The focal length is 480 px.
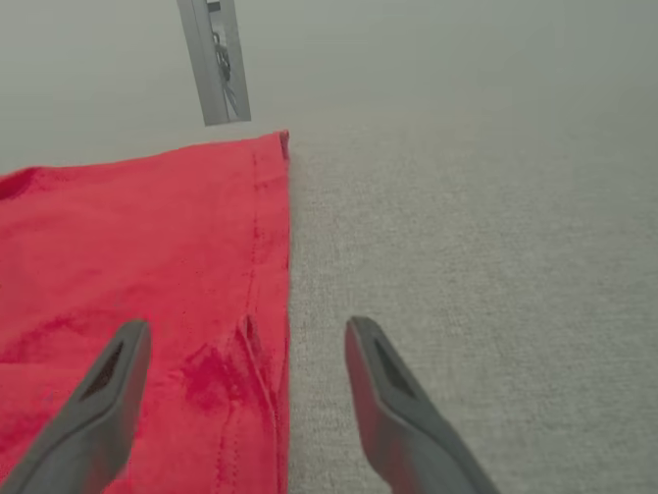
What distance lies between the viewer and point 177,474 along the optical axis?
0.131m

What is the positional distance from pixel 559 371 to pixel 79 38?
662 mm

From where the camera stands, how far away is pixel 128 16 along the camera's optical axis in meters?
0.598

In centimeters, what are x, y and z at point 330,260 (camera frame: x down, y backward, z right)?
(0.7, -22.1, 0.0)

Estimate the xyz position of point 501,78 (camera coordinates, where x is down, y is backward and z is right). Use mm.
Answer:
(-217, -699, 219)

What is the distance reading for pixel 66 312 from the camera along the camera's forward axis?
0.598 ft

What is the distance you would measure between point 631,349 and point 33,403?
0.204m

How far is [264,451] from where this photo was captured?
138 mm

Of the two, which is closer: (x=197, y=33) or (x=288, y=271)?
(x=288, y=271)

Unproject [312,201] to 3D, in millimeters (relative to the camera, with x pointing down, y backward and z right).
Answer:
(-24, -263, -10)

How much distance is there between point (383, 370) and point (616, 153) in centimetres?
25.9

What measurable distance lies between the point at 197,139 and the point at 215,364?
240 millimetres

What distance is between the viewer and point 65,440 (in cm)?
6.6

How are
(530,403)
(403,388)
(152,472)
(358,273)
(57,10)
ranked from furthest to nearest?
(57,10), (358,273), (530,403), (152,472), (403,388)

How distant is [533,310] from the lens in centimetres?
19.7

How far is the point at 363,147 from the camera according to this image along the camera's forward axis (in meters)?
0.323

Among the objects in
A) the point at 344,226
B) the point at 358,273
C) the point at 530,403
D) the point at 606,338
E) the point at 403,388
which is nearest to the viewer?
the point at 403,388

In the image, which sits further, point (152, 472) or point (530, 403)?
point (530, 403)

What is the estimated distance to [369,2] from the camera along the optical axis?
0.633 metres

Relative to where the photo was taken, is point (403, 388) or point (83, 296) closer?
point (403, 388)

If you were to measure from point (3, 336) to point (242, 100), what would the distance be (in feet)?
1.865

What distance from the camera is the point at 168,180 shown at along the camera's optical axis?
10.62 inches

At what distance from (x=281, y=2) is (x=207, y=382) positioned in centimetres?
58.0
